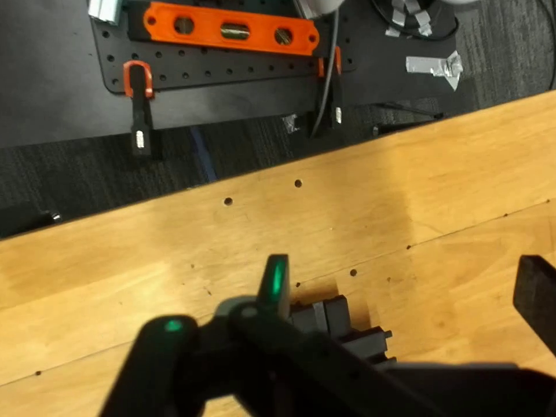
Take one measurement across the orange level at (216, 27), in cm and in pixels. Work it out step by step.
Real size: about 21.1 cm
Edges: (128, 19), (319, 37)
Apparent size = sqrt((319 - 128)^2 + (37 - 19)^2) = 192 px
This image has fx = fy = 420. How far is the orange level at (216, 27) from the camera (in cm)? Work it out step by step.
Depth = focal length * real size / apparent size = 420 * 21.1 / 192 = 46.2 cm
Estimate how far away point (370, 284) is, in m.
0.525
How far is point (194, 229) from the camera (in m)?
0.462
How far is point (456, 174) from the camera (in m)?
0.529
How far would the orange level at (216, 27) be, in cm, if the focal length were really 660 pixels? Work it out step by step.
Depth = focal length * real size / apparent size = 660 * 21.1 / 192 = 72.5 cm
